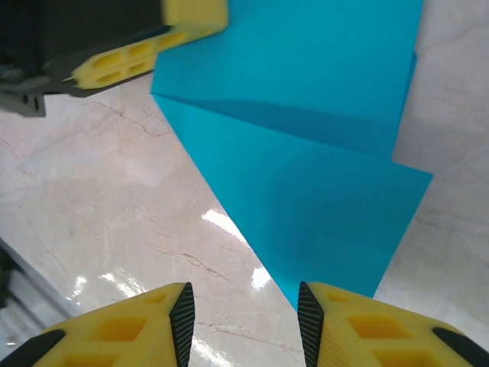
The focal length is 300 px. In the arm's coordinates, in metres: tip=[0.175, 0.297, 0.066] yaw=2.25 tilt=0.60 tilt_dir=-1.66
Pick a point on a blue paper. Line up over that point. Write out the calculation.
Blue paper: pixel (323, 212)
Going straight down, the gripper lands at: (282, 264)
Error right in the image ~ 0.016 m
Error up in the image ~ 0.023 m
Image right, in the arm's axes = (cos(yaw), sin(yaw)) = (cos(2.25), sin(2.25)) = (-0.628, 0.778)
Image up, in the arm's axes = (-sin(yaw), cos(yaw)) = (-0.778, -0.628)
Move = error right * image right + error up * image up = 0.016 * (-0.628, 0.778) + 0.023 * (-0.778, -0.628) = (-0.028, -0.002) m
Goal = tip + move = (0.175, 0.297) + (-0.028, -0.002) = (0.147, 0.295) m
Length of the move = sqrt((-0.028)**2 + (-0.002)**2) = 0.028 m
Lined up to begin with (within 0.02 m)? 0.028 >= 0.02, so no
